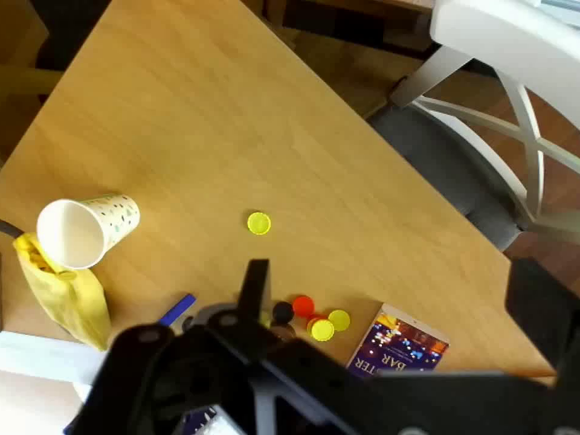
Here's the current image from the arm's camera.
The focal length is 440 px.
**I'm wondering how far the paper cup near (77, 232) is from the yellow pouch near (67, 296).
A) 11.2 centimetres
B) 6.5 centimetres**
A)

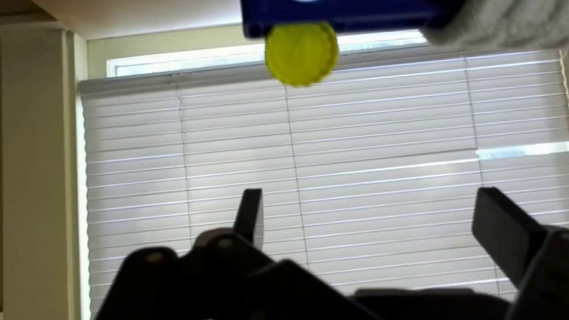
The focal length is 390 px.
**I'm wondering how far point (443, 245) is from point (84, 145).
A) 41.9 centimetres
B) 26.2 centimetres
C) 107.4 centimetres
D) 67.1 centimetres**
D)

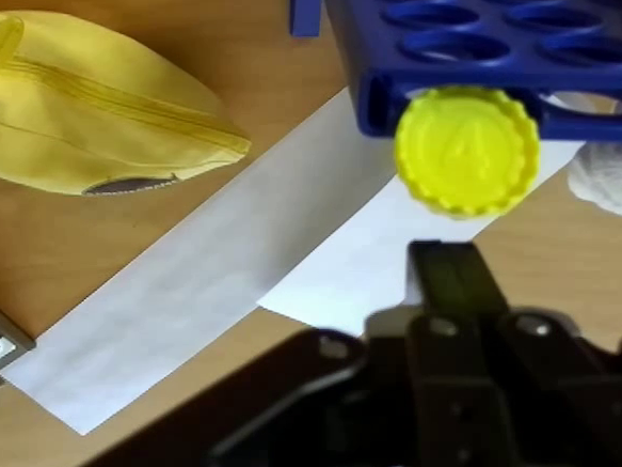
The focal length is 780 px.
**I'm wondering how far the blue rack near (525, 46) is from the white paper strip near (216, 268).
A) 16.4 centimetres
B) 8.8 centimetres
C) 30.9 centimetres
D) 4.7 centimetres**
C)

